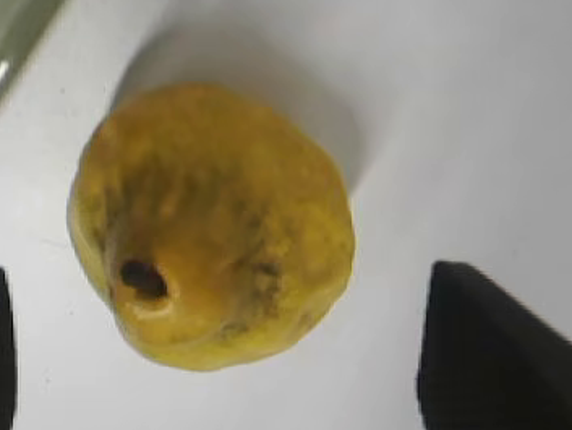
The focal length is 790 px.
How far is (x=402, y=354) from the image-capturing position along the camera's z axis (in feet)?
0.883

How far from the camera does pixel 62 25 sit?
0.715ft

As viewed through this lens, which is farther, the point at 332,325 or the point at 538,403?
the point at 332,325

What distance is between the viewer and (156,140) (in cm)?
18.5

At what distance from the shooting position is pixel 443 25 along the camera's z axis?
0.227 m

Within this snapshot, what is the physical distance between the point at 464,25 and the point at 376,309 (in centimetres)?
9.3

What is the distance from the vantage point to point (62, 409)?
0.884ft

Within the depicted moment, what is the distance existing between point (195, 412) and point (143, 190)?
0.121m

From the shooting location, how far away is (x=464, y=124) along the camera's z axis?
239mm

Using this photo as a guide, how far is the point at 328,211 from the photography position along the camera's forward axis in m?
0.207

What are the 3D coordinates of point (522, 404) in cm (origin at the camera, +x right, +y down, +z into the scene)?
(2.6, 2.1, 9.2)

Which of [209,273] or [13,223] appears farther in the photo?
[13,223]

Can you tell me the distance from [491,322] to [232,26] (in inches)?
5.64

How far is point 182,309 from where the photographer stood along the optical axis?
0.163 metres

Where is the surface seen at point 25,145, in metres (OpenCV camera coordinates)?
(-0.078, -0.021, 0.233)

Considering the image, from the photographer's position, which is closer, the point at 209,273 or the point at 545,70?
the point at 209,273

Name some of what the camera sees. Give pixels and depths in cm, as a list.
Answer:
- pear (213,224): 17.5 cm

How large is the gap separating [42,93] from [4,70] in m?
0.048
